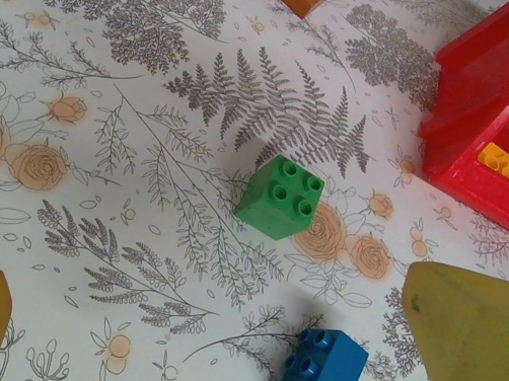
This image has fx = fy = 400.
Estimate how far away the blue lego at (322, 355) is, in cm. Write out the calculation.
Real size: about 4.1 cm
Edge pixels: (289, 355), (368, 355)
Apparent size = 368 - 289 = 79 px
Distance from the camera = focal length * real size / apparent size = 400 * 4.1 / 79 = 20.8 cm
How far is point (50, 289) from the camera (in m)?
0.20
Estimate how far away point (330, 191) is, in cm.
27.1
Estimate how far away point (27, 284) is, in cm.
19.7
